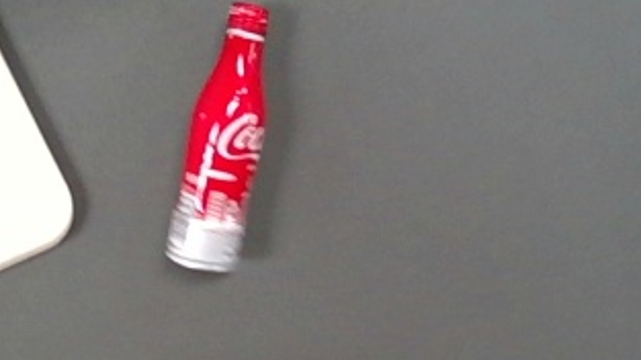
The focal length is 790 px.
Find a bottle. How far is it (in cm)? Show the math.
Position in the image: (226, 133)
Opposite edges: (199, 268), (252, 5)
Apparent span = √((252 − 199)² + (268 − 5)²) = 268 px
Real span ≈ 18.4 cm
Depth = focal length × real span ÷ apparent span = 790 × 18.4 ÷ 268 = 54.2 cm
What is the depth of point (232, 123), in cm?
53.3
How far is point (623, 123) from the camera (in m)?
0.564
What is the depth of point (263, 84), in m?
0.563
